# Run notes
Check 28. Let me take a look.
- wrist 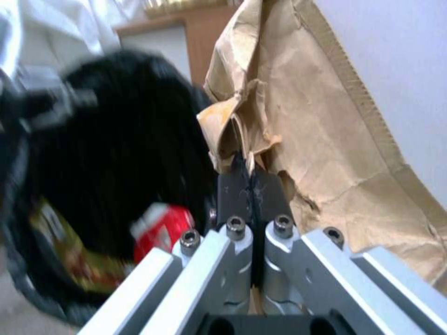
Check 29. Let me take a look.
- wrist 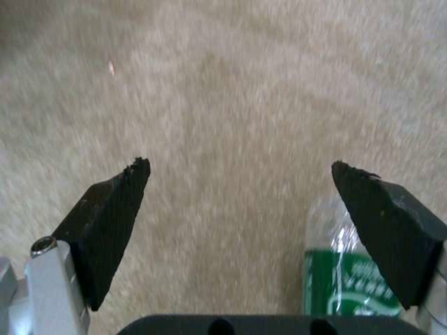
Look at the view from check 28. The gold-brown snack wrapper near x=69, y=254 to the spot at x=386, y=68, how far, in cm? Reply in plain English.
It's about 66.8 cm.
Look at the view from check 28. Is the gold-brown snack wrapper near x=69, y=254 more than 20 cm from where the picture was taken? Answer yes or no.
Yes.
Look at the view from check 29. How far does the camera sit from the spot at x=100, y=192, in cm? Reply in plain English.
8.7 cm from the camera.
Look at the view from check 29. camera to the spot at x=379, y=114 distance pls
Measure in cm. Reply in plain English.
Roughly 25.3 cm.
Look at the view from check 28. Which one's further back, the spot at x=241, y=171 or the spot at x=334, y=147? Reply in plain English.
The spot at x=334, y=147.
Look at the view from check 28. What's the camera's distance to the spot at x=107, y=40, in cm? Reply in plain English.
It's 65.4 cm away.
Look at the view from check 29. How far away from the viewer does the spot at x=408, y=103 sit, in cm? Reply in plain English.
Its depth is about 25.8 cm.
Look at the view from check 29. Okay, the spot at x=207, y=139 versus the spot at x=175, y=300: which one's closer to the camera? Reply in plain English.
The spot at x=175, y=300 sits closer.
